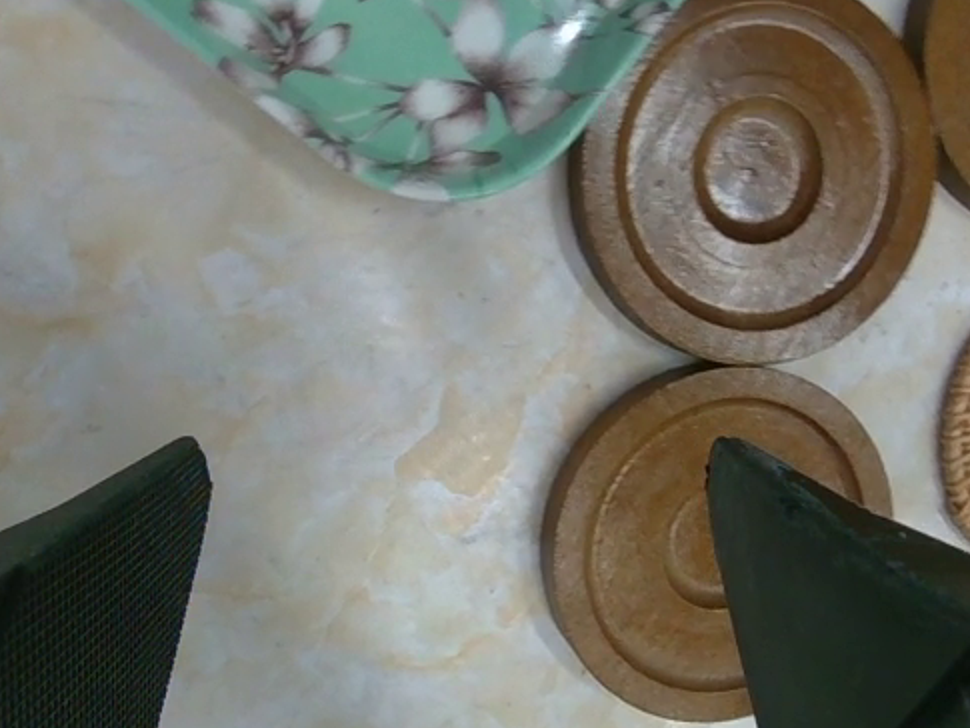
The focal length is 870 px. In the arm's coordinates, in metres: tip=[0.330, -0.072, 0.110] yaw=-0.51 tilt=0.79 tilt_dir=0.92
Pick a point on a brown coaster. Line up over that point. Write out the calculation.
Brown coaster: at (757, 159)
Where the gripper would land: (408, 389)
Gap right in the image ≈ 0.099 m
Gap up in the image ≈ 0.066 m
Image right, in the arm's axes = (cos(yaw), sin(yaw)) = (cos(-0.51), sin(-0.51)) = (0.873, -0.488)
Image up, in the arm's axes = (-sin(yaw), cos(yaw)) = (0.488, 0.873)
Move = gap right * image right + gap up * image up = 0.099 * (0.873, -0.488) + 0.066 * (0.488, 0.873) = (0.119, 0.009) m
Goal = tip + move = (0.330, -0.072) + (0.119, 0.009) = (0.449, -0.063) m
Distance to move = sqrt(0.119^2 + 0.009^2) = 0.119 m
Lined up before the move (within 0.02 m)? 0.119 >= 0.02, so no
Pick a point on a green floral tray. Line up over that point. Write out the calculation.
Green floral tray: at (427, 9)
Where the gripper would land: (408, 389)
Gap right in the image ≈ 0.004 m
Gap up in the image ≈ 0.102 m
Image right, in the arm's axes = (cos(yaw), sin(yaw)) = (cos(-0.51), sin(-0.51)) = (0.873, -0.488)
Image up, in the arm's axes = (-sin(yaw), cos(yaw)) = (0.488, 0.873)
Move = gap right * image right + gap up * image up = 0.004 * (0.873, -0.488) + 0.102 * (0.488, 0.873) = (0.053, 0.087) m
Goal = tip + move = (0.330, -0.072) + (0.053, 0.087) = (0.383, 0.015) m
Distance to move = sqrt(0.053^2 + 0.087^2) = 0.102 m
Lined up before the move (within 0.02 m)? 0.102 >= 0.02, so no
